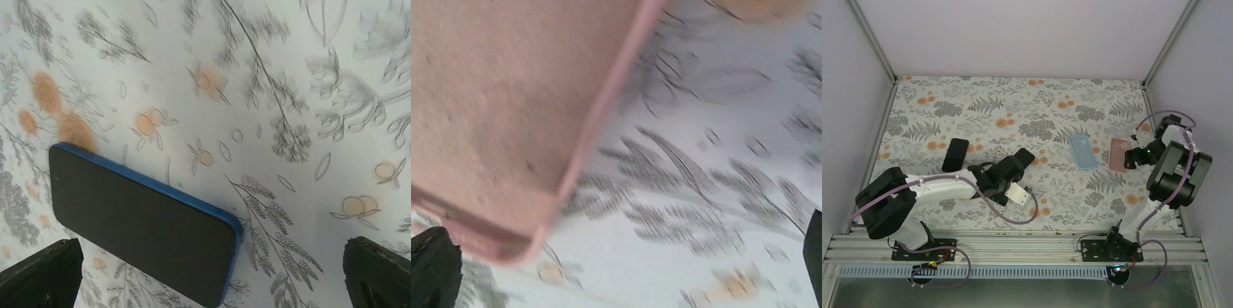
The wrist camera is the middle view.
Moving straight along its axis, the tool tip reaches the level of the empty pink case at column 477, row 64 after 3.4 centimeters.
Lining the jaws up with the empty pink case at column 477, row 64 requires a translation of 4.8 centimeters to the left and 3.6 centimeters up.
